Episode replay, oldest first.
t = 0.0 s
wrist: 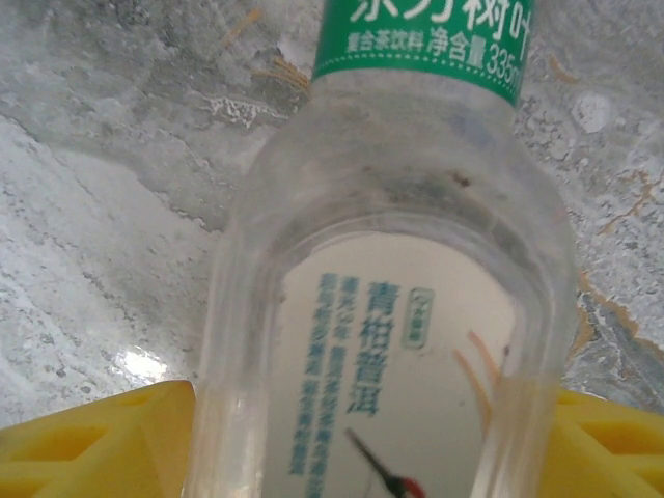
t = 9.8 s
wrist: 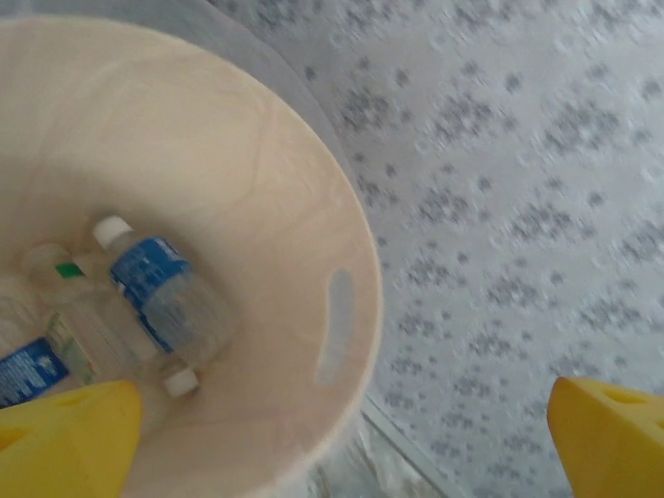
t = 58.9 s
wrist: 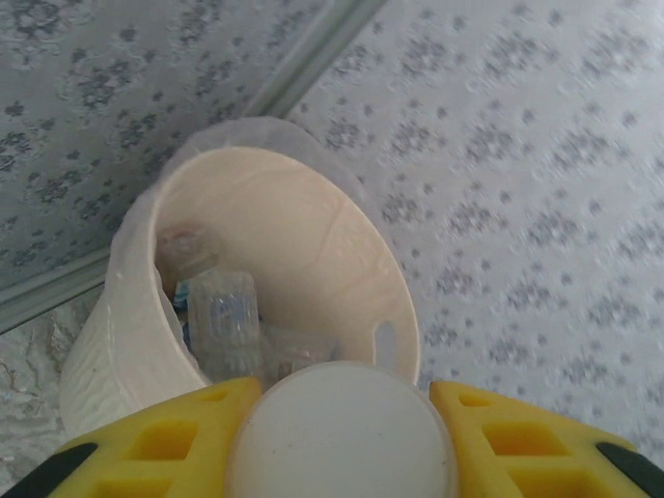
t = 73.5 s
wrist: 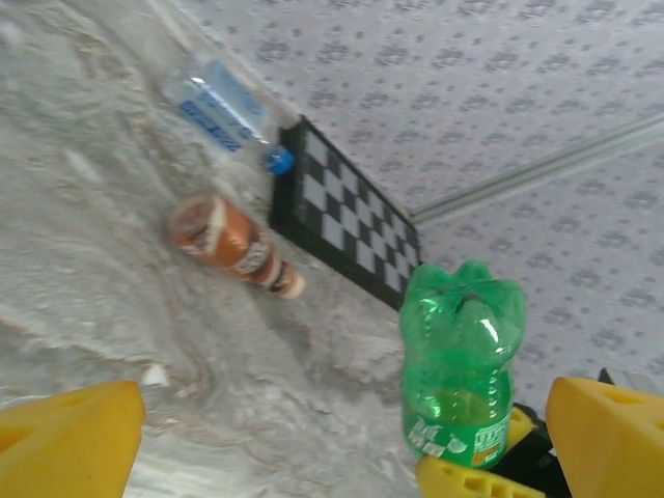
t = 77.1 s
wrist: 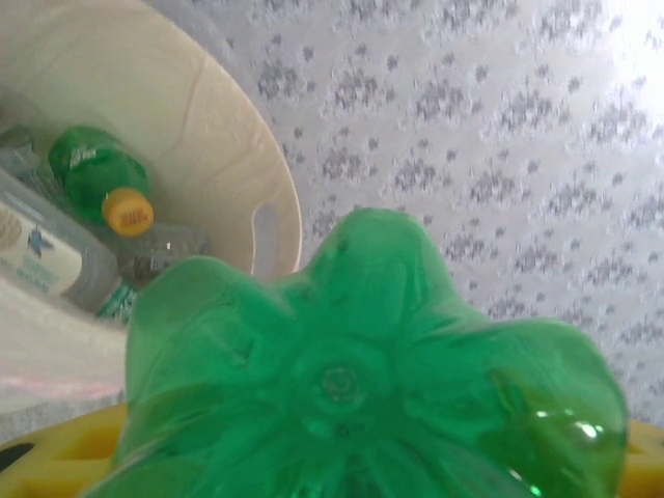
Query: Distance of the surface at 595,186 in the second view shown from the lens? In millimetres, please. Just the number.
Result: 320
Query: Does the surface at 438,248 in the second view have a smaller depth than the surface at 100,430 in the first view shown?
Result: No
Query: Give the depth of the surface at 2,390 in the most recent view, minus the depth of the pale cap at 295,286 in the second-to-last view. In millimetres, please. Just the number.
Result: -212
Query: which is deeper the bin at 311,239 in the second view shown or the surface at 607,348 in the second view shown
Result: surface at 607,348 in the second view shown
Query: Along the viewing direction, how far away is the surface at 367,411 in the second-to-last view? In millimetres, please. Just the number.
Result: 545
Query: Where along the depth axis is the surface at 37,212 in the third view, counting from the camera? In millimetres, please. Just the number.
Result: 384
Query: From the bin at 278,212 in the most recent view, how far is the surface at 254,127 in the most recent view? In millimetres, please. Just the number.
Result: 83
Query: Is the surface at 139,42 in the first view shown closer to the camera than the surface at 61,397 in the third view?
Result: Yes
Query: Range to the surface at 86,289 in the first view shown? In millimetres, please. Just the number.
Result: 111
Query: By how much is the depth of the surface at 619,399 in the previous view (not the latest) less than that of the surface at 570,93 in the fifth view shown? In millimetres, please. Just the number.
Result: 312
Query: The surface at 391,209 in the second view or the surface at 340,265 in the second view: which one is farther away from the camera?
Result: surface at 391,209 in the second view
